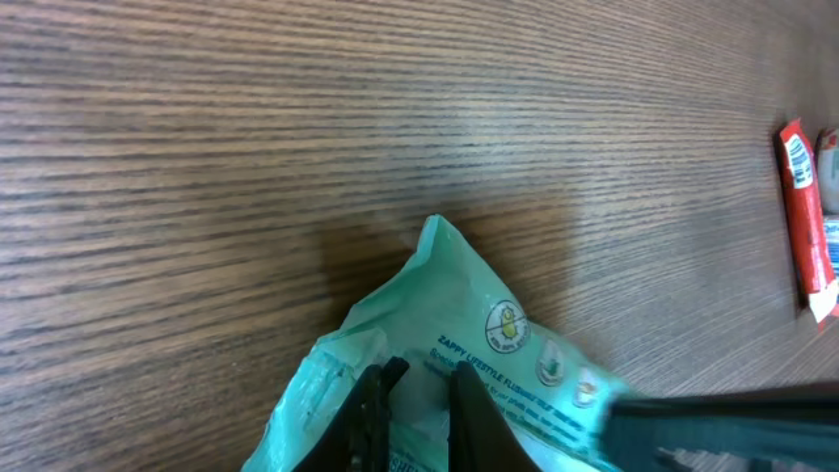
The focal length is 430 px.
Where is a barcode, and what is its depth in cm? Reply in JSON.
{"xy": [796, 150], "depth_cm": 25.9}
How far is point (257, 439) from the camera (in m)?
0.094
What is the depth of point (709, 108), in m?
0.212
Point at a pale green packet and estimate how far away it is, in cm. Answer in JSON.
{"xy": [441, 319], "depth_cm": 9.7}
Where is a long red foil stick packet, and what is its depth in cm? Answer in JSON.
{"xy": [808, 237], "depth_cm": 27.8}
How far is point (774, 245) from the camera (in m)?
0.271
